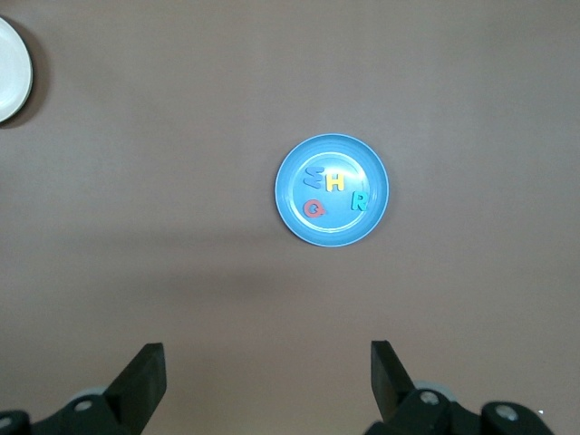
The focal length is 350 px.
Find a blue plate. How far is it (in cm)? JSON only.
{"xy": [331, 189], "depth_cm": 62.8}
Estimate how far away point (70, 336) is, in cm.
67.4
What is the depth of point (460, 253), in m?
0.640
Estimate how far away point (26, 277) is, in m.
0.665
